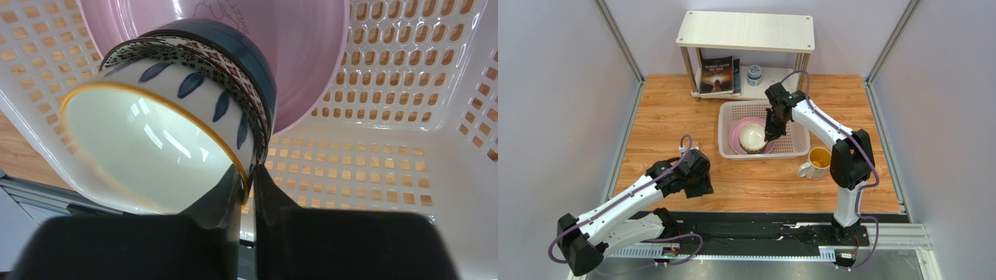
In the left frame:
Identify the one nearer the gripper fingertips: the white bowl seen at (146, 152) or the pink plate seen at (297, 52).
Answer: The white bowl.
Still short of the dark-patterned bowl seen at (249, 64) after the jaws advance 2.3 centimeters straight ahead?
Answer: Yes.
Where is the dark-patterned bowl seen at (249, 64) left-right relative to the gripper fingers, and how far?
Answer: 0.2 centimeters to the right.
